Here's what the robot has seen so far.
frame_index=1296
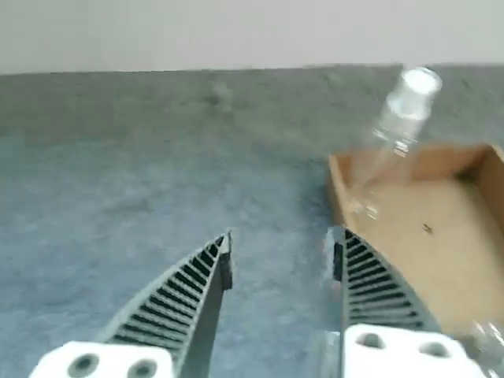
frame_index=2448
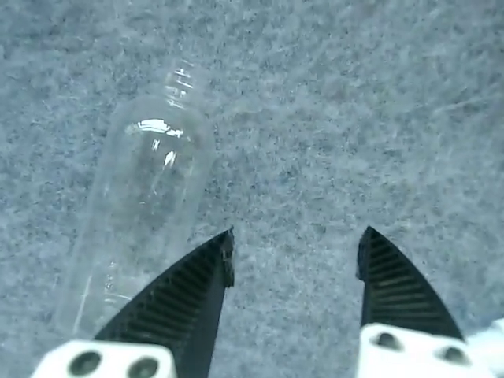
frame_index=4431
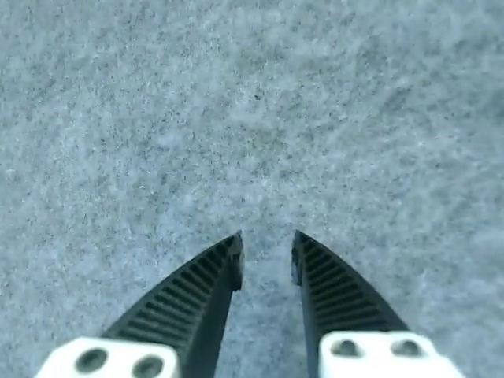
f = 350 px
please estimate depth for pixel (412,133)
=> 10.9 centimeters.
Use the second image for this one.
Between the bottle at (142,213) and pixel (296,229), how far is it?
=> 7.1 centimeters.
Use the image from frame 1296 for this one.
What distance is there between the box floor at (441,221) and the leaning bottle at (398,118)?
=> 13.7 centimeters.
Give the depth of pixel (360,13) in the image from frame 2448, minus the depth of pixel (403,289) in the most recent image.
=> 3.4 centimeters.
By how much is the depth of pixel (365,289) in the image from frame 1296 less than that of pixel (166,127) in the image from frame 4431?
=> 5.2 centimeters.
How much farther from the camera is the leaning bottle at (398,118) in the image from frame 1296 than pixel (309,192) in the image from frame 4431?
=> 10.6 centimeters.
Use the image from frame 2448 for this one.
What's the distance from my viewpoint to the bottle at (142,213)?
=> 16.3 centimeters.
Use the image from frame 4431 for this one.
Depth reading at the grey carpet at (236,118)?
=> 13.0 centimeters.
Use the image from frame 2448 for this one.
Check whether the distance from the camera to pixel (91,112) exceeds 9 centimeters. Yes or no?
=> Yes.
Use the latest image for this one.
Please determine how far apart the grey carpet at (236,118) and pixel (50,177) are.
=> 9.7 centimeters.
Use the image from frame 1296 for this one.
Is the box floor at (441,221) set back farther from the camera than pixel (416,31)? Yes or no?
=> No.
